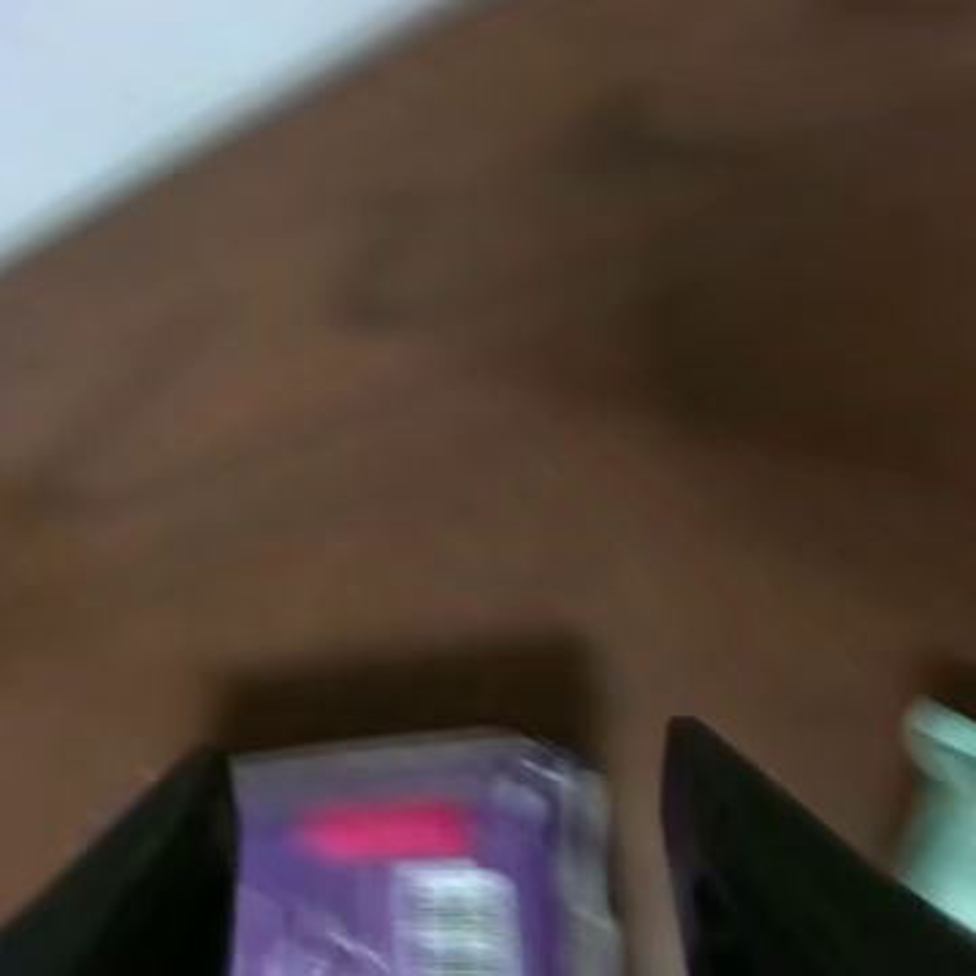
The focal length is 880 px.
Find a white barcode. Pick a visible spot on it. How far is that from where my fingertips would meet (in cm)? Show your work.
Where the fingertips would meet: pixel (424, 807), depth ~ 9.5 cm
White barcode: pixel (454, 906), depth ~ 18.7 cm
Forward = object depth - fingertip depth = 18.7 - 9.5 = 9.2 cm
Right of the fingertips ~ 0.6 cm
Down from the fingertips ~ 5.5 cm
Total distance = sqrt(forward**2 + right**2 + down**2) = sqrt(9.2**2 + 0.6**2 + 5.5**2) = 10.7 cm
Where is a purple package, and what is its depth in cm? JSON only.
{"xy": [424, 841], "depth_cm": 19.1}
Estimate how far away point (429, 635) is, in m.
0.26
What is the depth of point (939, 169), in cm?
23.2
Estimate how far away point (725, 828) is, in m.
0.07
